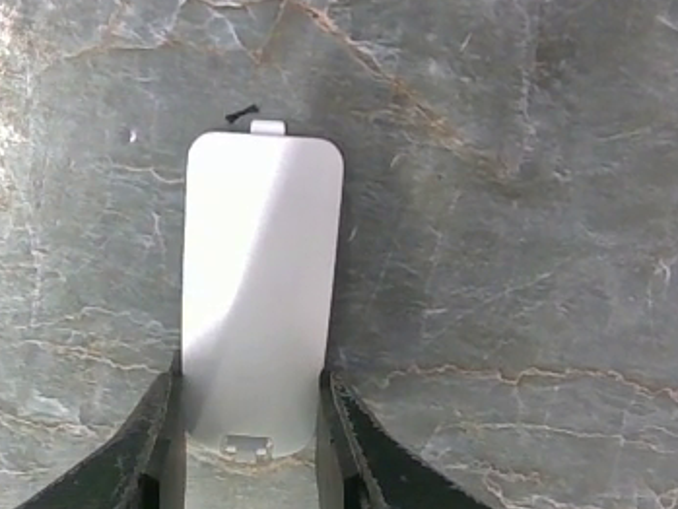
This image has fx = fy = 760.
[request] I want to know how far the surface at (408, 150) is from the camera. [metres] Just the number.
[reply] 0.137
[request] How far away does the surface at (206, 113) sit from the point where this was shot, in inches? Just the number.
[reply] 5.2
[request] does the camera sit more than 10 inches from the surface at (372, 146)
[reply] No
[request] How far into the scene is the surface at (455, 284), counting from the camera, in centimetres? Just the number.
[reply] 14.6
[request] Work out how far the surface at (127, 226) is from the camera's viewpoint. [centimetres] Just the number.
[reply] 13.8
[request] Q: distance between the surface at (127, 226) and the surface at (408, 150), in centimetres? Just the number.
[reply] 5.3
